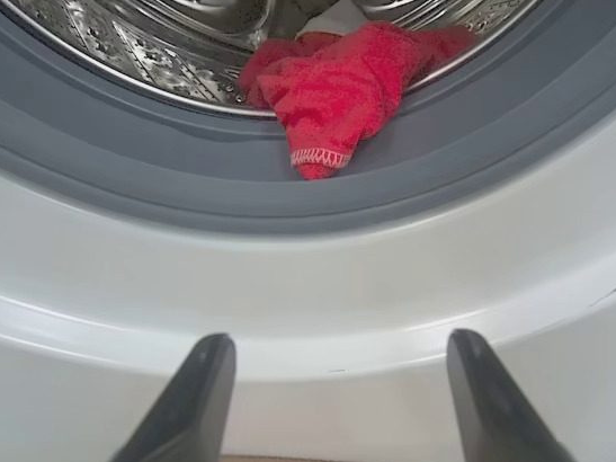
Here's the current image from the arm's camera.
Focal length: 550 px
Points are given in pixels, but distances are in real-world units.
The spot at pixel (107,271) and the spot at pixel (606,431) sit about 299 millimetres from each other.
The spot at pixel (401,353) and the spot at pixel (506,144) sit about 117 millimetres from each other.
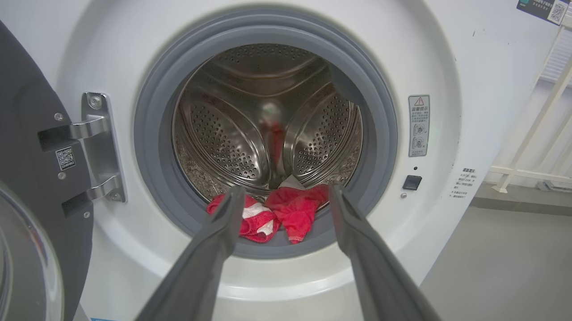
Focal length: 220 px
The spot at pixel (312,291) and the spot at pixel (146,137) sit about 336 millimetres from each other.
The spot at pixel (332,42) and the spot at pixel (390,82) sit about 81 millimetres from each other.
